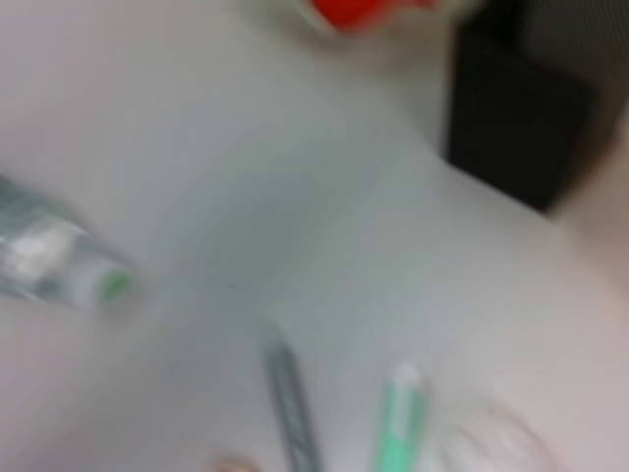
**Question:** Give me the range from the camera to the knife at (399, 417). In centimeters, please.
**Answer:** The depth is 29.2 centimetres.

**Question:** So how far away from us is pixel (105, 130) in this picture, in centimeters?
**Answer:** It's about 43.7 centimetres away.

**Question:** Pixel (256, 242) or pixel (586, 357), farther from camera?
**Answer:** Pixel (256, 242) is deeper.

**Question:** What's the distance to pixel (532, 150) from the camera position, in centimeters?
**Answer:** Estimated at 29.3 centimetres.

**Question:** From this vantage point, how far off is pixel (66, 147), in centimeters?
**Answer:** About 43.5 centimetres.

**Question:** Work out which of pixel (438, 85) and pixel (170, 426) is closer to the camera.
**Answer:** Pixel (170, 426) is in front.

